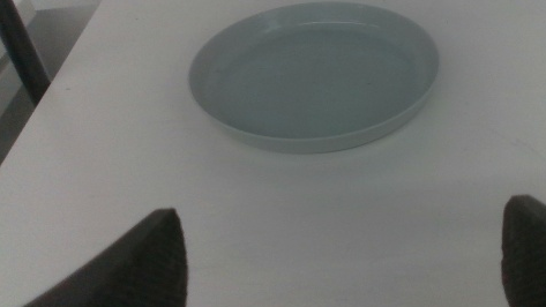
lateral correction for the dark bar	Left: 240 millimetres
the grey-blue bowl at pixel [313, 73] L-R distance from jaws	Left: 17 millimetres
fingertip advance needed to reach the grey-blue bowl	291 millimetres
